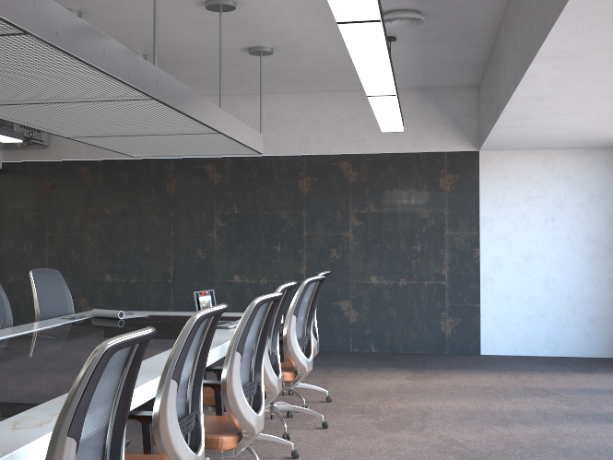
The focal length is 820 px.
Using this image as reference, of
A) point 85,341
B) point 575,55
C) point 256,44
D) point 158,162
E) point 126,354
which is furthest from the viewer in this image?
point 158,162

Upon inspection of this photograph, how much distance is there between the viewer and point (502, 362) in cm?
964

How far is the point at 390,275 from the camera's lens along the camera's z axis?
34.4 ft

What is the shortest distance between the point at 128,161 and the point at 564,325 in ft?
19.7

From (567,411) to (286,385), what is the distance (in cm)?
247

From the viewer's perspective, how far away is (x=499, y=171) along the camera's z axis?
10303 mm

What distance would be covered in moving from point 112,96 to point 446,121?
622 centimetres

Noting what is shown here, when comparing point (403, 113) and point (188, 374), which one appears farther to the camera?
point (403, 113)

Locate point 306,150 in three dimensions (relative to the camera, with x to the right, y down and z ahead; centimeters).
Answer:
(0, -103, 1065)

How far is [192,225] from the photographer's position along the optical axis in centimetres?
1086

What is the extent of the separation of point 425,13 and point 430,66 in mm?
2197

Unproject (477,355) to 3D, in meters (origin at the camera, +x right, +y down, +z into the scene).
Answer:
(2.11, 1.55, 10.24)

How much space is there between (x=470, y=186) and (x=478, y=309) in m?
1.53

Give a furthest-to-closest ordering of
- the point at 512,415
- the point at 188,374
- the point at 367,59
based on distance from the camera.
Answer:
the point at 512,415, the point at 367,59, the point at 188,374

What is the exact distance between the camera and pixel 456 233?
10.4 metres

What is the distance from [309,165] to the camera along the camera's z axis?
10.6 m

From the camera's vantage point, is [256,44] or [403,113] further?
[403,113]

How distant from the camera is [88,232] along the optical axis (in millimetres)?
11066

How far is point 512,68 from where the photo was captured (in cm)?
632

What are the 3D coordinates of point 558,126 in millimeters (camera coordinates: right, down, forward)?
(2473, -1018, 8191)

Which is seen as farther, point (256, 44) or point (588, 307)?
point (588, 307)

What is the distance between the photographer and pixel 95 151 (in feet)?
36.3

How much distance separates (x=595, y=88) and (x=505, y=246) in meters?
4.32
